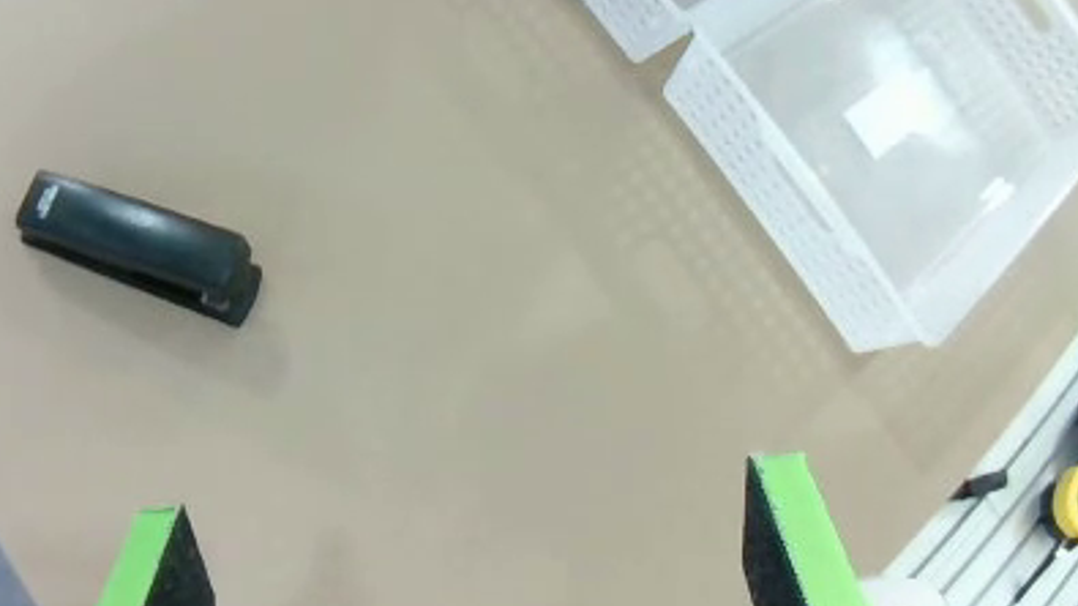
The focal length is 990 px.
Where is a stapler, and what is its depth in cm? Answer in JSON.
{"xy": [140, 247], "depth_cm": 43.4}
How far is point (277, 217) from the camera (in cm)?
50.4
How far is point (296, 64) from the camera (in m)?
0.53
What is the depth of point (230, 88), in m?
0.52
